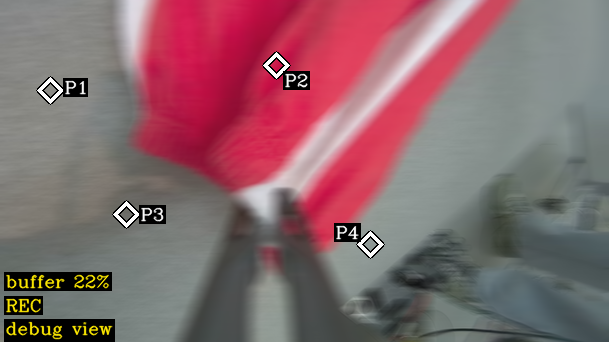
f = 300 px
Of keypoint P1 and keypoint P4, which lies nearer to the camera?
Keypoint P1.
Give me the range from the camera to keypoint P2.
5.3 in.
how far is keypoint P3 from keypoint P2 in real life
4.1 in.
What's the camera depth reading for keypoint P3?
5.6 in.
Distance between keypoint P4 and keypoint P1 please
9.0 in.
